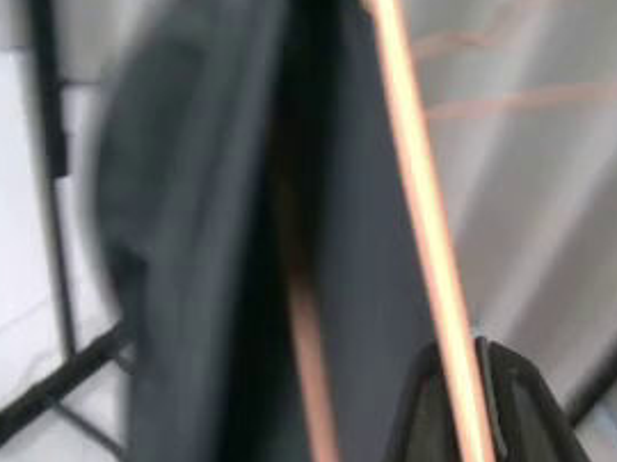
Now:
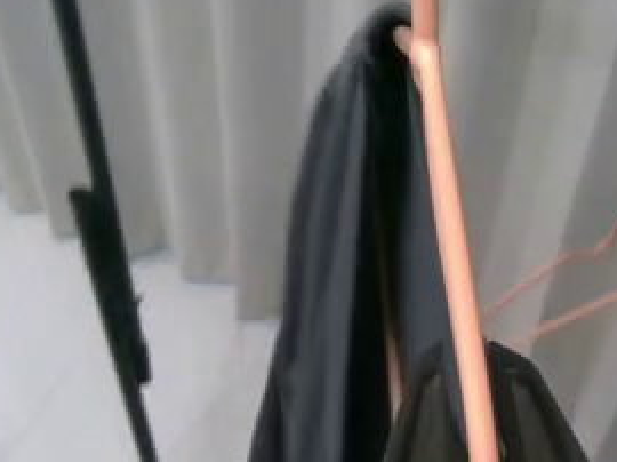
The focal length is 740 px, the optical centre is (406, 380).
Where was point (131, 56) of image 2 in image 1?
out of view
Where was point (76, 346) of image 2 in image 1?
[3, 158]
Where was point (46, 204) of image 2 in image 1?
out of view
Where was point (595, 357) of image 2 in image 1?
[511, 258]
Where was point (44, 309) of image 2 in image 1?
out of view
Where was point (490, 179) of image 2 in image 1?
[441, 58]
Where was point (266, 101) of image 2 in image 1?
out of view
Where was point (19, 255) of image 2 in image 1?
out of view
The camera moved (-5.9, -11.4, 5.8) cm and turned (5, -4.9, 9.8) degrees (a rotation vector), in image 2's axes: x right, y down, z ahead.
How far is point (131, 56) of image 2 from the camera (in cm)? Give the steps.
Match in image 1: out of view, so can't triangulate
Estimated depth ≈ 140.1 cm
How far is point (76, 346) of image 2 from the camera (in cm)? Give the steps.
Match in image 1: (3, 158)
Lens distortion: small
Corrected for the turn = (3, 158) rotated by (-5, 4.9, -9.8) degrees = (63, 296)
Shift in y = 296 - 346 = -50 px
Pixels from centre = 296 - 380 = -84 px
Depth = (focal length * move down - pixels from centre * move ahead) / shift = (740 * (-11.4) - (-84) * 5.8) / (-50) = (-8436 - (-487.2)) / (-50) = -7948.8 / (-50) = 159.0 cm
